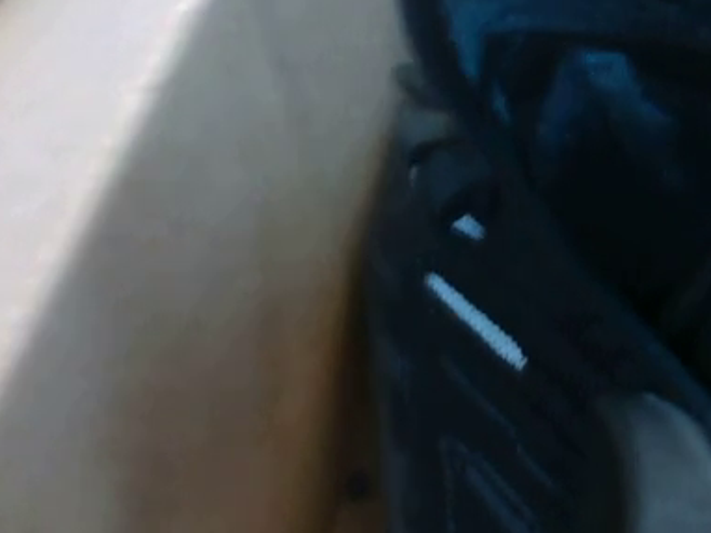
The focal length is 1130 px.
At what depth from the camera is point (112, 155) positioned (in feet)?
0.50

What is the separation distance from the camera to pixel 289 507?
0.21 m

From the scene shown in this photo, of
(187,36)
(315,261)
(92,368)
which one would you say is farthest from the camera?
(315,261)

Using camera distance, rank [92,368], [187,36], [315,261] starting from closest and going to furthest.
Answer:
[92,368]
[187,36]
[315,261]

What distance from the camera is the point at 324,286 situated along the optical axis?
218 millimetres

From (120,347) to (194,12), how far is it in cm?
5.3

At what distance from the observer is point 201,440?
0.573 ft

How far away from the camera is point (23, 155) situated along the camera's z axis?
19.0cm

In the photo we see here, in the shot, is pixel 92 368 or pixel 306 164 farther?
pixel 306 164

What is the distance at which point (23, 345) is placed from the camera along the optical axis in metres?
0.13

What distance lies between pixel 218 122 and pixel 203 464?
0.05m

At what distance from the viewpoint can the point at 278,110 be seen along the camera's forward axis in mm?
195

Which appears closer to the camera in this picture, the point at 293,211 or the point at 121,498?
the point at 121,498

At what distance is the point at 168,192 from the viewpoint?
0.16 metres

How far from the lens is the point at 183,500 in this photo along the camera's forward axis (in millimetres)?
170

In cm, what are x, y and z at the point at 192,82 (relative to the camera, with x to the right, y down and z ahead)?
(-2.4, -2.8, 16.8)

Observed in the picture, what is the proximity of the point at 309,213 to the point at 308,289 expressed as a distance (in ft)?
0.05

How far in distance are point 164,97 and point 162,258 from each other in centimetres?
2.3

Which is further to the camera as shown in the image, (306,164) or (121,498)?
(306,164)

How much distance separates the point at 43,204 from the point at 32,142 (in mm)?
35

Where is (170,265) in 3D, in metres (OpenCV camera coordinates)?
(-0.027, 0.000, 0.163)

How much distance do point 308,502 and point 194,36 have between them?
9.4cm

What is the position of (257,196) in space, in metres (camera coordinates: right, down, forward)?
(-0.016, -0.012, 0.189)
